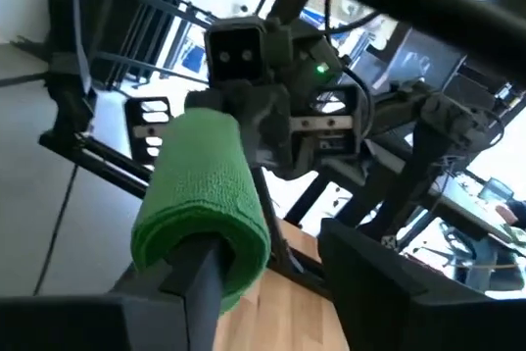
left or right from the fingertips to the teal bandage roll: left
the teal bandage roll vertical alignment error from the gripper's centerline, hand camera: up 2 cm
